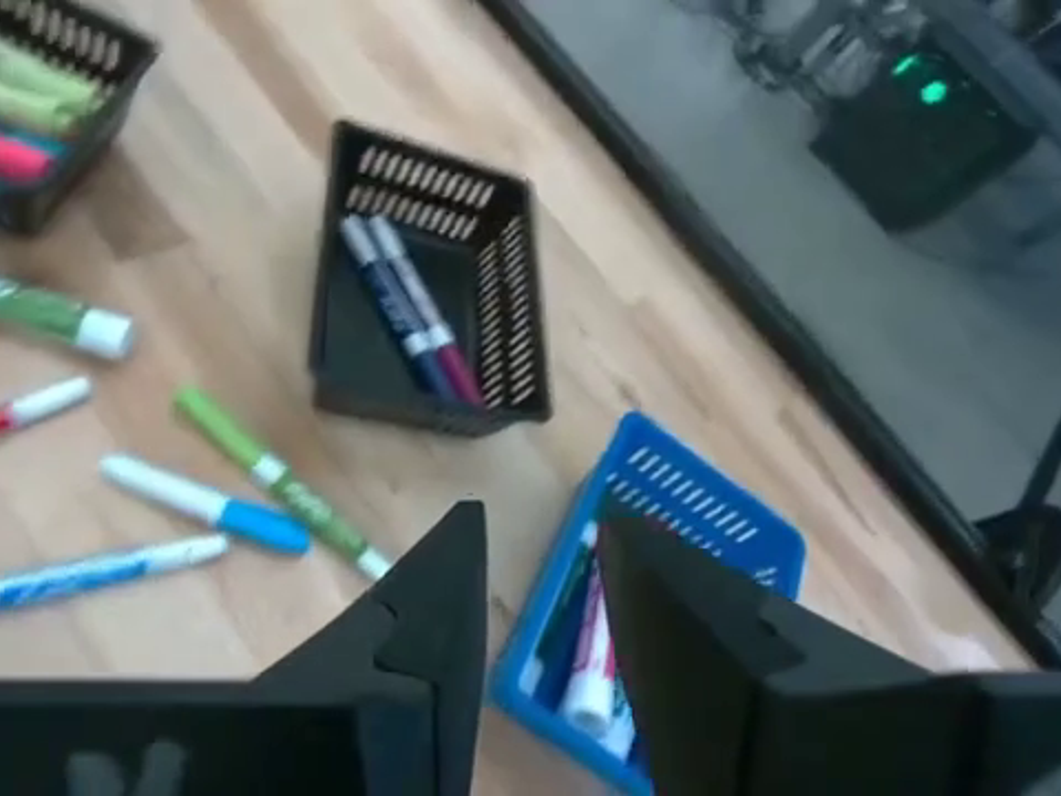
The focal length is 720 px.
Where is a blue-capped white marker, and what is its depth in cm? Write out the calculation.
Pixel: (230, 516)
Edges: (100, 465), (309, 543)
Size in the image = √((309 − 100)² + (543 − 465)²) = 223 px
Real size ≈ 8.8 cm
Depth = focal length × real size ÷ size in the image = 720 × 8.8 ÷ 223 = 28.4 cm
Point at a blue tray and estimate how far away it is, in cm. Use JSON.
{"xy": [653, 474], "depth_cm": 36.1}
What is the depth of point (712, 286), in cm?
51.8
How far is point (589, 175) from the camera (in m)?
0.518
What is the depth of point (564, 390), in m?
0.412
